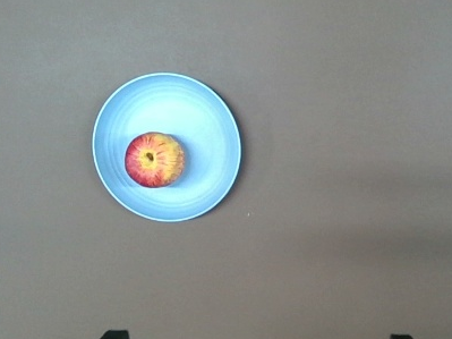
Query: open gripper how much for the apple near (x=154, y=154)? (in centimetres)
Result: Probably around 7.3 centimetres.
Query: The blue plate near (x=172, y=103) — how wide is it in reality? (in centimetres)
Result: Roughly 19.8 centimetres.
